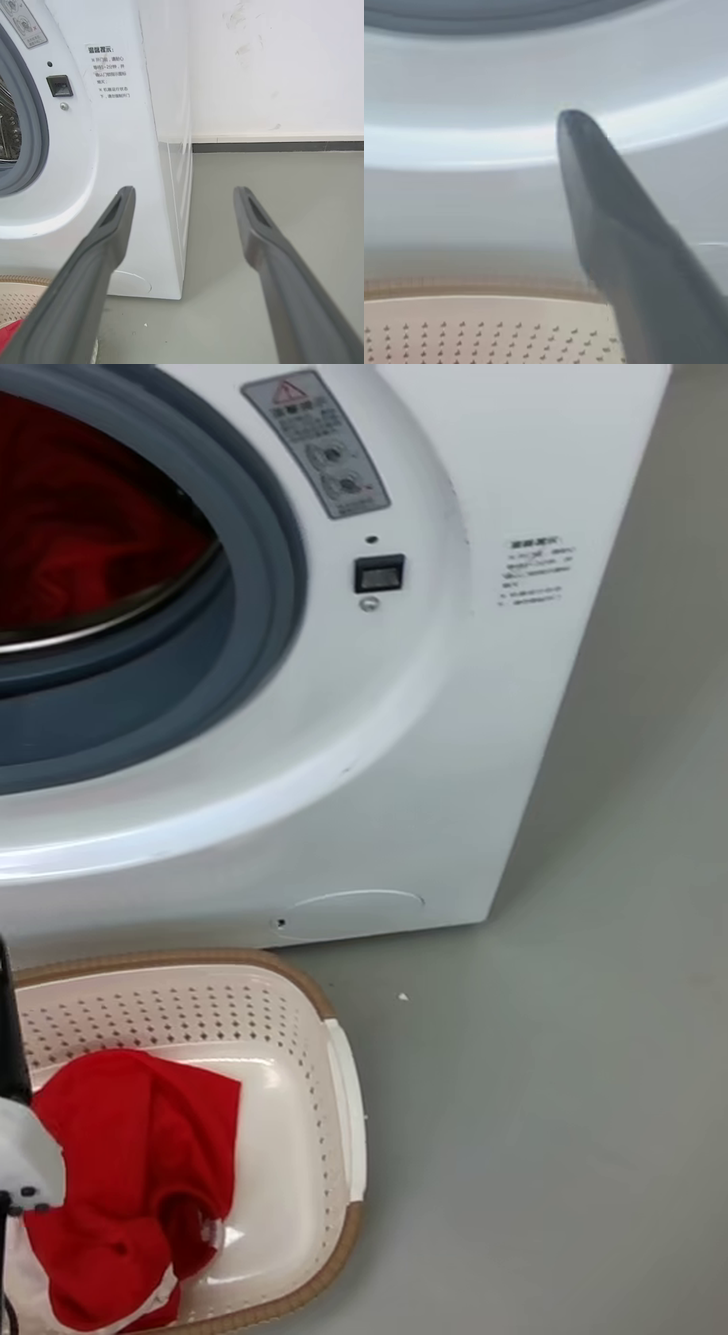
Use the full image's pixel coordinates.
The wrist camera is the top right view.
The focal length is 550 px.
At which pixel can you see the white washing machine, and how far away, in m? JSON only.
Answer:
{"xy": [465, 90], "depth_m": 0.274}

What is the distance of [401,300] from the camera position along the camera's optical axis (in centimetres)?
34.6

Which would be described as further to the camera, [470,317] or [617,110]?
[470,317]

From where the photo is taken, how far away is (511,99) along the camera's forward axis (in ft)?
0.93

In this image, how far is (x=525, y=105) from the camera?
288mm

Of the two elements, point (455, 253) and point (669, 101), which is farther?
point (455, 253)

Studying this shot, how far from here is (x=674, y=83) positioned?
284mm

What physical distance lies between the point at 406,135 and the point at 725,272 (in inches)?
11.00

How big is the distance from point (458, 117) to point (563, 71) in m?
0.06

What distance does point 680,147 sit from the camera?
0.981 ft

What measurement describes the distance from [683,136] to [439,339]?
217mm

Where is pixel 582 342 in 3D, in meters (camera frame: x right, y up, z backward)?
(0.023, -0.107, -0.399)

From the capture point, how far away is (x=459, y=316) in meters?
0.37

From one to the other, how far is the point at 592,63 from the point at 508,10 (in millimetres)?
56

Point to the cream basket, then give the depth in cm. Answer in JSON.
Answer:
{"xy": [465, 334], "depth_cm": 38.8}

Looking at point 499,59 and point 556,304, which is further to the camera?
point 556,304

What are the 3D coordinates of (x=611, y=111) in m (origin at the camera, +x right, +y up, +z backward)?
(0.034, 0.038, -0.297)

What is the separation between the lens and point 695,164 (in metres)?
0.31

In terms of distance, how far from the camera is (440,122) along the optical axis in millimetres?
289
